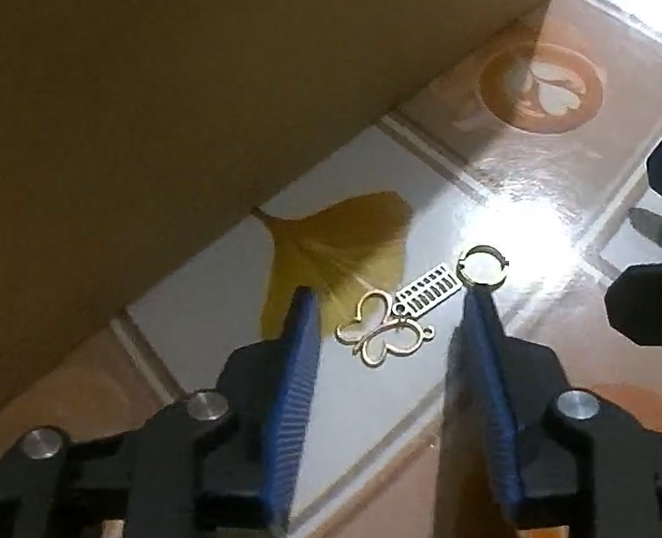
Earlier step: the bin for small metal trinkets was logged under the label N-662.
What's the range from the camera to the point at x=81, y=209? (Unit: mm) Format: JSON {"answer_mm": 105}
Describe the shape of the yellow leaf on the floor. It is fan-shaped, narrowing to a stem at one end.
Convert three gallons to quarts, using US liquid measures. 12 quarts
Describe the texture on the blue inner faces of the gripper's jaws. Fine parallel ridges
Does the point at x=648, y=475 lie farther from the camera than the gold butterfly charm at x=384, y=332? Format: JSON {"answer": false}
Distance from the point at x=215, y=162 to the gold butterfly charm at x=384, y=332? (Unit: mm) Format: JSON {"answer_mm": 56}
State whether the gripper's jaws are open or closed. Open
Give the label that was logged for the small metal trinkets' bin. N-662
